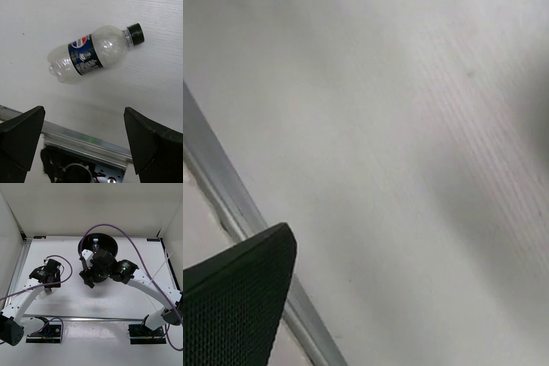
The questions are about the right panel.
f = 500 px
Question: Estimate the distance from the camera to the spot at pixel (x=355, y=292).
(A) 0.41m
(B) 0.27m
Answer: (A) 0.41m

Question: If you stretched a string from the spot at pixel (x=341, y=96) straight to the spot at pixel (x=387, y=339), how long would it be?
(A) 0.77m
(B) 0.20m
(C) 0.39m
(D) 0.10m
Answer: (B) 0.20m

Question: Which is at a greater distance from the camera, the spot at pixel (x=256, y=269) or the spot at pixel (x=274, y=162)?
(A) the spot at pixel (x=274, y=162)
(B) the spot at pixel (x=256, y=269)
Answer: (A) the spot at pixel (x=274, y=162)

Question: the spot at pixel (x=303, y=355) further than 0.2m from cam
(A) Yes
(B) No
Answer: (A) Yes

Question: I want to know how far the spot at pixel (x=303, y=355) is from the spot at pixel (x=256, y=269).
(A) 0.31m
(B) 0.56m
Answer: (A) 0.31m

